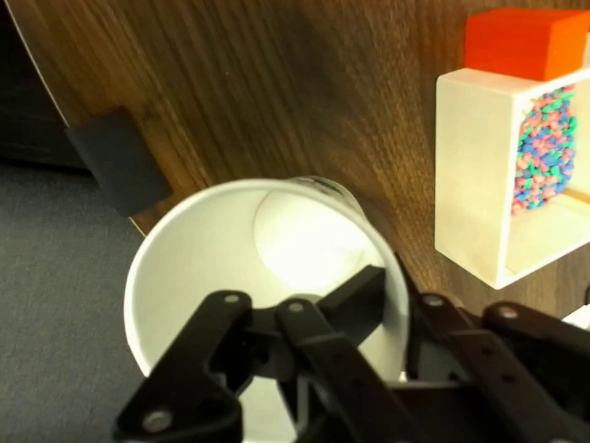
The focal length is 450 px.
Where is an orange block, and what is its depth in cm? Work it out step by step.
Location: (525, 43)
Endpoints: (465, 42), (584, 46)
Size in pixels = sqrt((584 - 465)**2 + (46 - 42)**2) = 119 px
Actual size ~ 6.6 cm
Distance = focal length * actual size / size in pixels = 450 * 6.6 / 119 = 25.0 cm
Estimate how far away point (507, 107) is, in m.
0.245
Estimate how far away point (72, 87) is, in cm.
19.6
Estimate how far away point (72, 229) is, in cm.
76.1
